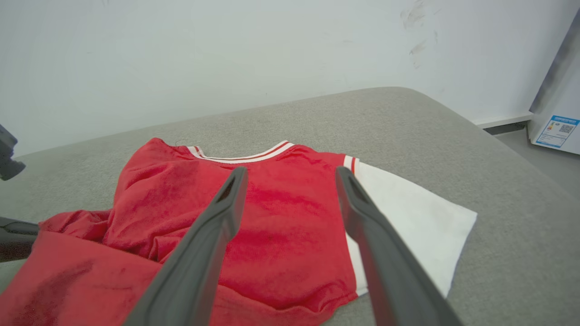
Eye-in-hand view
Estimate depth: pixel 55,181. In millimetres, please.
344
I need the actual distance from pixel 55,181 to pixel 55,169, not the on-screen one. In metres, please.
0.054
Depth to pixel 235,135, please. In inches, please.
14.7
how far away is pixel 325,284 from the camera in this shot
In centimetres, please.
16.9
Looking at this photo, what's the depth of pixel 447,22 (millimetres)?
574
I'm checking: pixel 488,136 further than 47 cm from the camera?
nope
